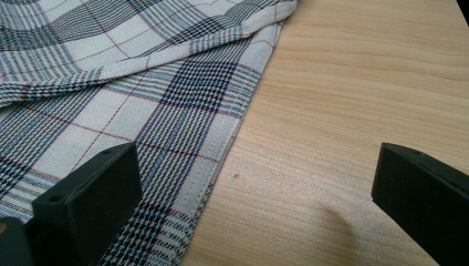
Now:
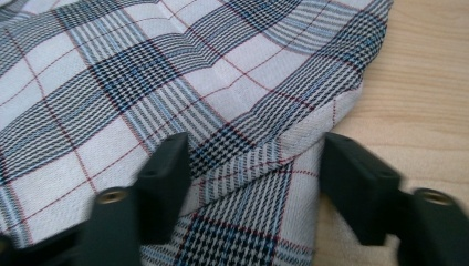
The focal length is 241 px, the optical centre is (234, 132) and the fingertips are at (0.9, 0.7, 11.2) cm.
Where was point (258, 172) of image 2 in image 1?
[227, 39]
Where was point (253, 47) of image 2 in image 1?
out of view
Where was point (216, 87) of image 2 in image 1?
[202, 2]
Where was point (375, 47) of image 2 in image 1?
out of view
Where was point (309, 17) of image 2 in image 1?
out of view
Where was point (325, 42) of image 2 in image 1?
out of view
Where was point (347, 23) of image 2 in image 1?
out of view
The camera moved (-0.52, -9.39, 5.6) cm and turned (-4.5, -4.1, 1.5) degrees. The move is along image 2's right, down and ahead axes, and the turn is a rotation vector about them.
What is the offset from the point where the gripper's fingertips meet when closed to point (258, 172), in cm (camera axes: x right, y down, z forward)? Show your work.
In image 1: (227, 39)
Lens distortion: small
Without the rotation = (227, 39) rotated by (4.5, 4.1, -1.5) degrees = (242, 17)
Shift in y = 17 - 172 = -155 px
Pixels from centre = 17 - 132 = -115 px
Depth = (focal length * move down - pixels from centre * move ahead) / shift = (241 * (-9.39) - (-115) * 5.6) / (-155) = (-2262.99 - (-644)) / (-155) = -1618.99 / (-155) = 10.4 cm
Right of the camera = (x - centre x) * depth / focal length = (258 - 234) * 10.4 / 241 = 1.0 cm
Down from the camera = (y - centre y) * depth / focal length = (172 - 132) * 10.4 / 241 = 1.7 cm
From the fingertips = (right, down, depth) - fingertips = (1.0, 1.7, 10.4) - (0.9, 0.7, 11.2) = (0.1, 1.0, -0.8) cm
Between the fingers? yes
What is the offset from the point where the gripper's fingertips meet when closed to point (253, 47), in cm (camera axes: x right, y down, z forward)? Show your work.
In image 1: out of view, so can't triangulate
Estimated depth ≈ 14.2 cm
Right of the camera = (x - centre x) * depth / focal length = (253 - 234) * 14.2 / 241 = 1.1 cm
Down from the camera = (y - centre y) * depth / focal length = (47 - 132) * 14.2 / 241 = -5.0 cm
From the fingertips = (right, down, depth) - fingertips = (1.1, -5.0, 14.2) - (0.9, 0.7, 11.2) = (0.2, -5.7, 3.0) cm
Between the fingers? no
